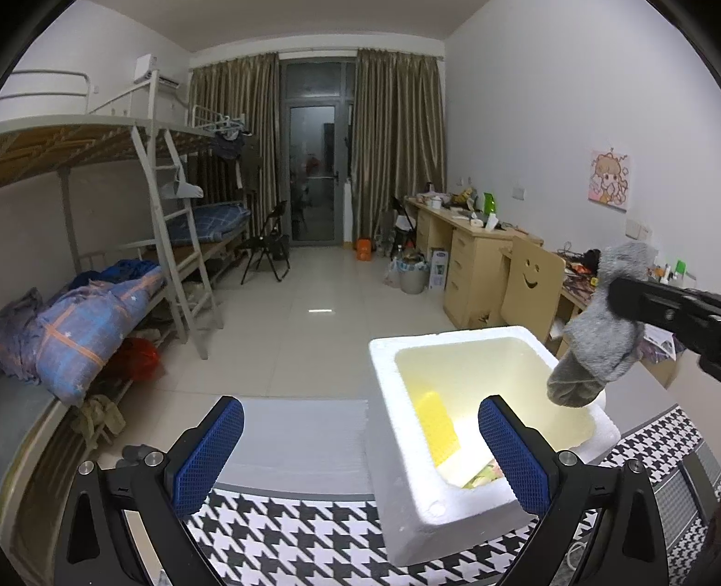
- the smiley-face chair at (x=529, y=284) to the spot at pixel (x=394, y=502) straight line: 1.14 metres
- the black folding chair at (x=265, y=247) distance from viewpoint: 2.83 metres
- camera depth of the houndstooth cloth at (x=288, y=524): 0.21 metres
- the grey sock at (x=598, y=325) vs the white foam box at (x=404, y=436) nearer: the grey sock
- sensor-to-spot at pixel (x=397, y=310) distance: 2.24 metres
